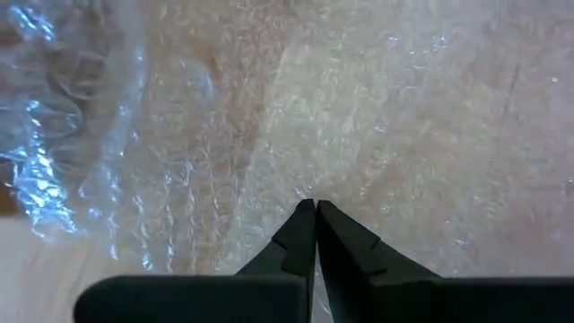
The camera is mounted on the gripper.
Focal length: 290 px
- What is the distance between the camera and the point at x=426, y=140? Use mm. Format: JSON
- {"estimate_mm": 109}
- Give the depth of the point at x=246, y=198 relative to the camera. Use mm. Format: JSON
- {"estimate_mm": 105}
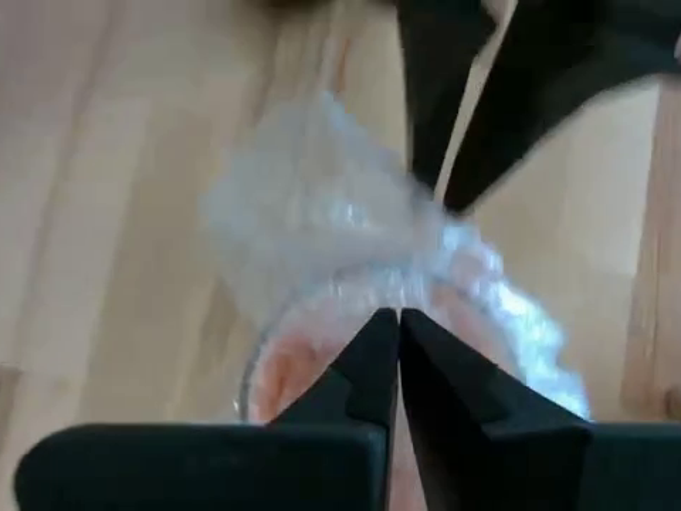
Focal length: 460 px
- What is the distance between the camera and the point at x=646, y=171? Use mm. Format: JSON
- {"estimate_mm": 225}
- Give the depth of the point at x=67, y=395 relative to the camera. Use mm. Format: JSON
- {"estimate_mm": 237}
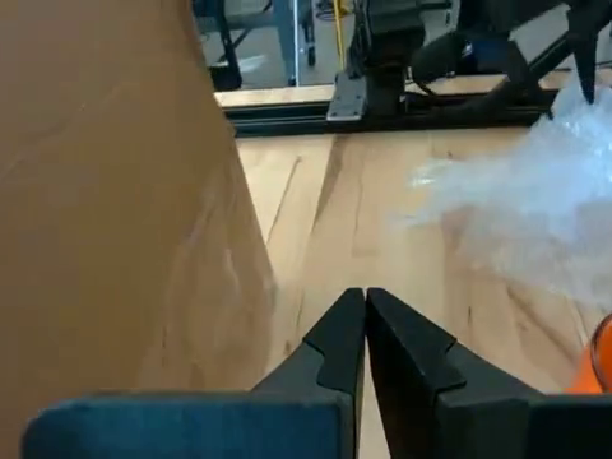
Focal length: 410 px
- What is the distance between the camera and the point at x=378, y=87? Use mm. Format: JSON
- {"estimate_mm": 588}
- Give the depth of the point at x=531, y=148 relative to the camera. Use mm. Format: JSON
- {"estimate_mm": 501}
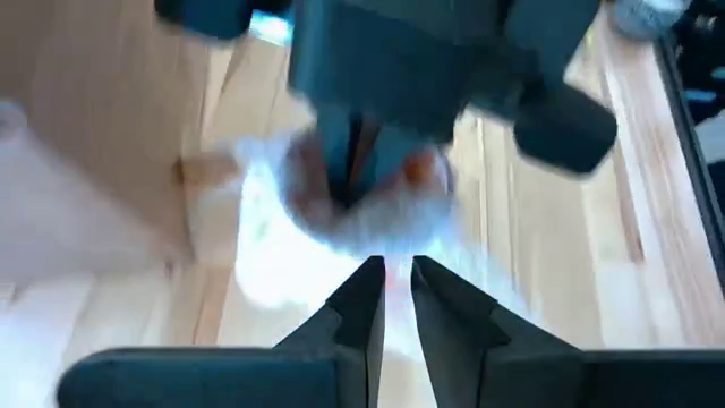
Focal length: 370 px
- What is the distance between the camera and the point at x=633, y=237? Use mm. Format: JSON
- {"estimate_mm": 309}
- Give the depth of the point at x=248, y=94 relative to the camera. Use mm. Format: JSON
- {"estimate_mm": 325}
